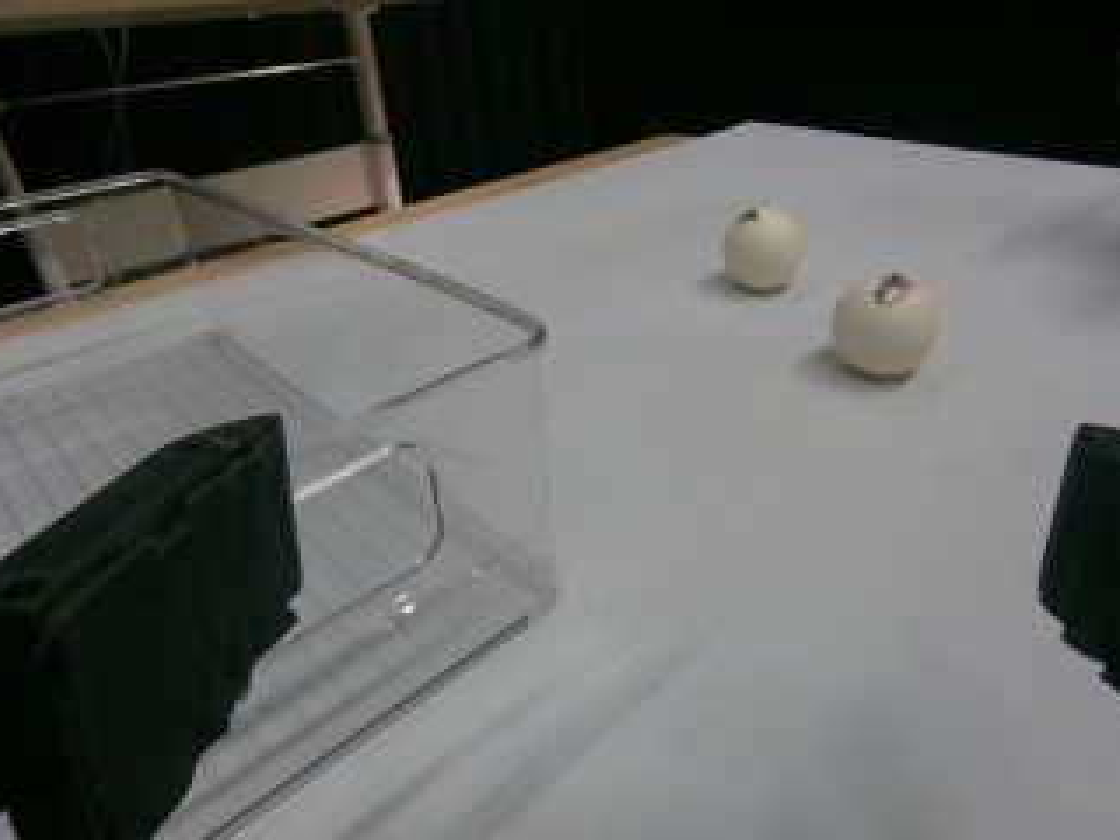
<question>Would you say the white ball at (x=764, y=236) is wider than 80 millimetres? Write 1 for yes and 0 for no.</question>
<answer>0</answer>
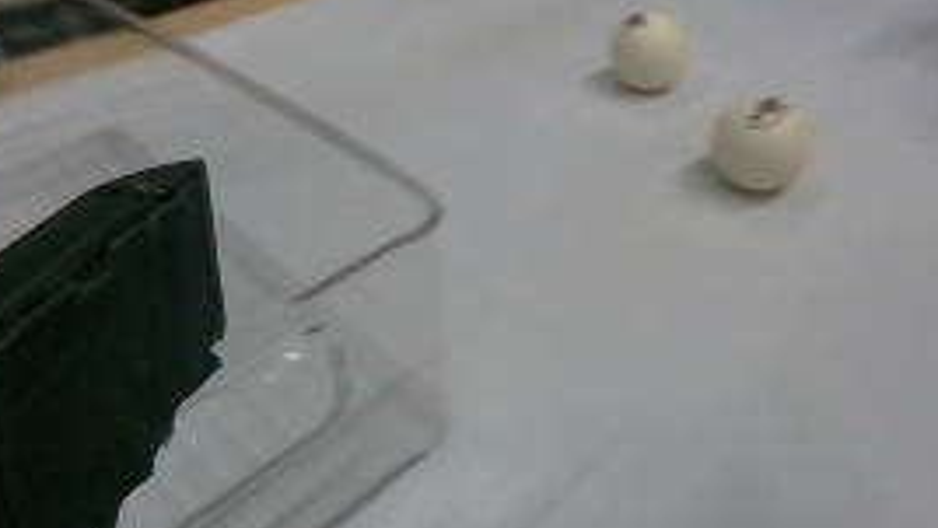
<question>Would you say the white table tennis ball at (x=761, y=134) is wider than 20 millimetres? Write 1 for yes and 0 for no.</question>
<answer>1</answer>
